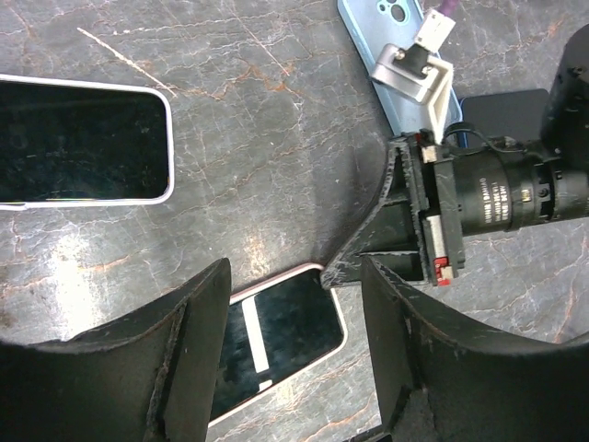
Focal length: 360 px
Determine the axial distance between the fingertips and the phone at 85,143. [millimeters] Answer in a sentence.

In the gripper's forward direction, the gap from the tips to the phone at 85,143 measures 96 millimeters.

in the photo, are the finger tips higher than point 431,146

No.

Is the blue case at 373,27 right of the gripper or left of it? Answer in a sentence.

To bring the tool in line with the blue case at 373,27, nudge it right.

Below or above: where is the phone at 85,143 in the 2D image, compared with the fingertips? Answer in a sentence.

The phone at 85,143 appears above the fingertips in the 2D image.

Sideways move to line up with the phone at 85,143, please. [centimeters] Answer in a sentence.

Taken left-right from the claw, the phone at 85,143 is located 12.9 centimeters to the left.

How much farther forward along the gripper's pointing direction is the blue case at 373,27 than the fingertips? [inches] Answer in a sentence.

Along where the gripper points, the separation between its tips and the blue case at 373,27 is 9.9 inches.

